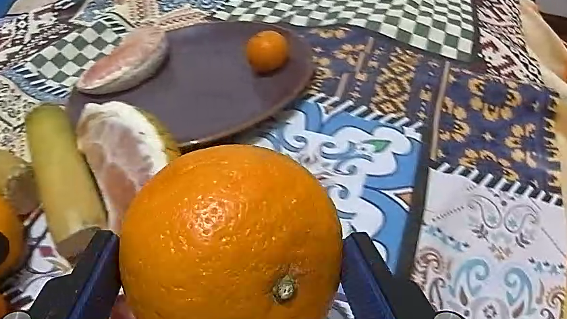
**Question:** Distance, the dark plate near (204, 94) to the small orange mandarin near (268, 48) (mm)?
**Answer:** Close to 60 millimeters.

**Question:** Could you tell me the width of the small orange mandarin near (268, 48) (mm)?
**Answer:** About 34 millimeters.

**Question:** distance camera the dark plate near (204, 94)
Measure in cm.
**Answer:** 31.9 centimeters from the camera.

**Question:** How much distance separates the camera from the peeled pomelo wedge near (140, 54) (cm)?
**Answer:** I'd estimate 34.3 centimeters.

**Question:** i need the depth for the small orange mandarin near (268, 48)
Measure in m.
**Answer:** Its depth is about 0.310 meters.

